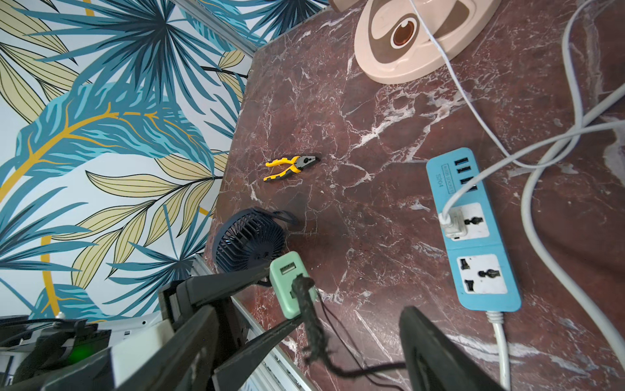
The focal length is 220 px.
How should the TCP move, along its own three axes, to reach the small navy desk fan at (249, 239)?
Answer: Measured from the fingertips in gripper coordinates, the small navy desk fan at (249, 239) lies 0.105 m to the left, 0.159 m down and 0.256 m forward.
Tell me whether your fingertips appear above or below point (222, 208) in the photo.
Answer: In the photo, the fingertips are below point (222, 208).
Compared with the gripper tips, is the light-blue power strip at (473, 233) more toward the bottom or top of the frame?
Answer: The light-blue power strip at (473, 233) is closer to the top edge than the gripper tips.
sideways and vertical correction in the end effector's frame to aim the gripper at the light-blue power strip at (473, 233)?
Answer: It's 0.172 m to the right and 0.050 m down.
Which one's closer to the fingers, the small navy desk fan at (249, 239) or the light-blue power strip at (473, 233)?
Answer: It's the light-blue power strip that's closer.
